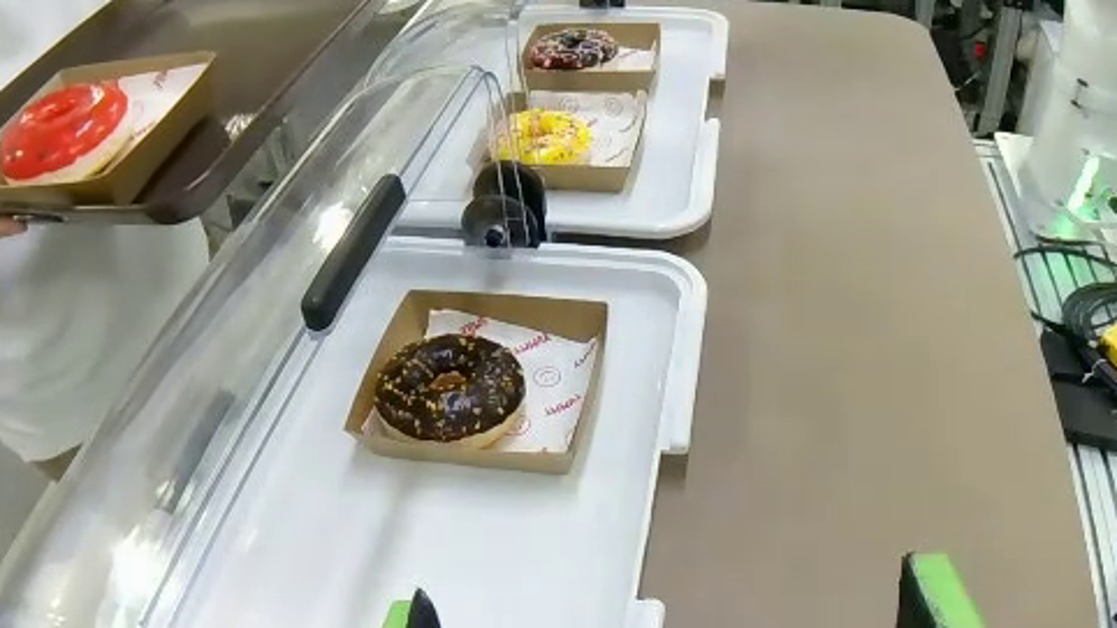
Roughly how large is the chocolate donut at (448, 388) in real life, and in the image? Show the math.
Real size ~ 9.0 cm
Edge pixels: (379, 381), (521, 397)
Apparent size = sqrt((521 - 379)**2 + (397 - 381)**2) = 143 px
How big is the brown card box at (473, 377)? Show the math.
Real size ~ 15.0 cm
Edge pixels: (367, 368), (598, 389)
Apparent size = sqrt((598 - 367)**2 + (389 - 368)**2) = 232 px
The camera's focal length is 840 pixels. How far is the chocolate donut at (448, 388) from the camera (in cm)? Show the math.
Distance = focal length * real size / apparent size = 840 * 9.0 / 143 = 52.9 cm
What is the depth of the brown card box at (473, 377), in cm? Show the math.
Distance = focal length * real size / apparent size = 840 * 15.0 / 232 = 54.3 cm
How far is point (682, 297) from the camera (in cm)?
56.9
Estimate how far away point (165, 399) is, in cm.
31.4
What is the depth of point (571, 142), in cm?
71.0
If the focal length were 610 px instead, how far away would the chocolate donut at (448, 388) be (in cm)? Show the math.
Distance = focal length * real size / apparent size = 610 * 9.0 / 143 = 38.4 cm
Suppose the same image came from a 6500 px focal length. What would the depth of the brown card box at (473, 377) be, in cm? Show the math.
Distance = focal length * real size / apparent size = 6500 * 15.0 / 232 = 420.3 cm
